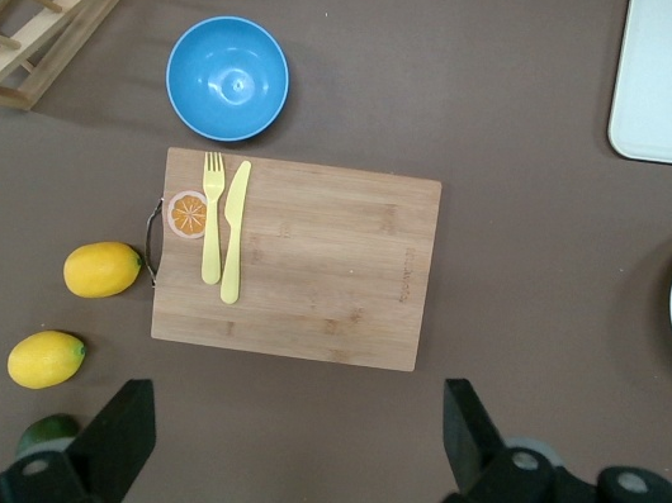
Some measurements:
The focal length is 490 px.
The wooden cutting board at (327, 261) is roughly 12.7 in across.
The camera's distance to the wooden cutting board at (327, 261) comes out to 23.2 in.
